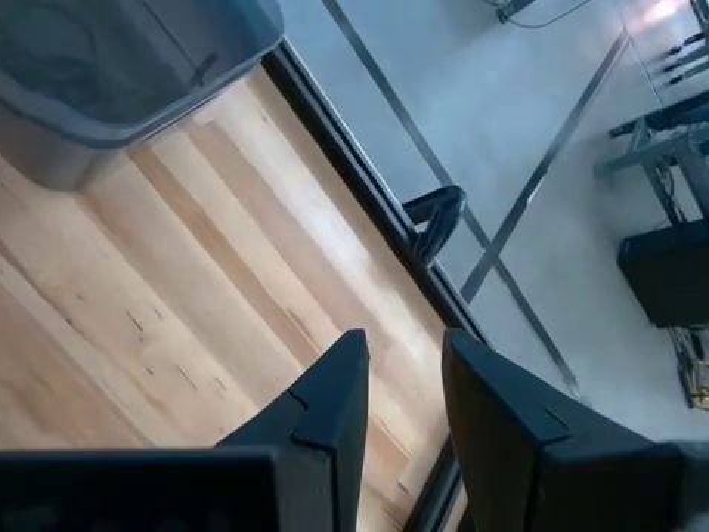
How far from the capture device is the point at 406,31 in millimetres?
2166

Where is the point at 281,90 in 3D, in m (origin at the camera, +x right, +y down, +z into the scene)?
(-0.060, -0.144, 0.396)

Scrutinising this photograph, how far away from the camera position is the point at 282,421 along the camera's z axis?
0.208ft

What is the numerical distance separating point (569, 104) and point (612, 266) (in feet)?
3.75

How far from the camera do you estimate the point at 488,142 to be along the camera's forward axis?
242.0 centimetres

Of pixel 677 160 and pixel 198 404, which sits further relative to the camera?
pixel 677 160

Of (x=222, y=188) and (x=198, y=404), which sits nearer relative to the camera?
(x=198, y=404)

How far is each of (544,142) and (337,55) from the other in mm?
1582

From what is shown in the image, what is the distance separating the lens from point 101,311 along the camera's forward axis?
0.895ft

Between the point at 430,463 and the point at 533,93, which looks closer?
the point at 430,463

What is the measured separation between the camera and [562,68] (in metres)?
3.31

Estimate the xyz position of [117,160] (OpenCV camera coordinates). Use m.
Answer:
(-0.147, -0.066, 0.299)

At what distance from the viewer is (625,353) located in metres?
2.92

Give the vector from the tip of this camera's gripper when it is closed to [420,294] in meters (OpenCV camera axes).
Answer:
(0.050, 0.008, 0.347)

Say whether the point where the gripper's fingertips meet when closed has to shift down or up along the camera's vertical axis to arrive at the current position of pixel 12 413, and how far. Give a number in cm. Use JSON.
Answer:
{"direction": "down", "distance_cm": 5.3}

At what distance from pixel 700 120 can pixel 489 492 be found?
384.3 cm

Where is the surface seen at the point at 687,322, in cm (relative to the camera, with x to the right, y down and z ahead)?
(207.4, 35.4, 292.1)

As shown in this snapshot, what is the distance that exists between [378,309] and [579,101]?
3.57m

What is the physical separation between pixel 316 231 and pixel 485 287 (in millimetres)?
1825

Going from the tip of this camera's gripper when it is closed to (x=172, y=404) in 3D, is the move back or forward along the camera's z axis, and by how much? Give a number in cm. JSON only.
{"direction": "forward", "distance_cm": 17.8}

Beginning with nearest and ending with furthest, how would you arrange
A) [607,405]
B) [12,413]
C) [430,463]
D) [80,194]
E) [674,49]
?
[12,413] → [80,194] → [430,463] → [607,405] → [674,49]

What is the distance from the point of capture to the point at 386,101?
1.95m

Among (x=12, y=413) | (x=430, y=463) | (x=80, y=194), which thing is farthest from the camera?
(x=430, y=463)

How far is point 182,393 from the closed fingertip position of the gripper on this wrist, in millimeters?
225

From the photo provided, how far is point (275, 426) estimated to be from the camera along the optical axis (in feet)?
0.20

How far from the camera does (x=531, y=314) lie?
7.568 ft

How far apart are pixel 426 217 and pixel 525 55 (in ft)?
9.71
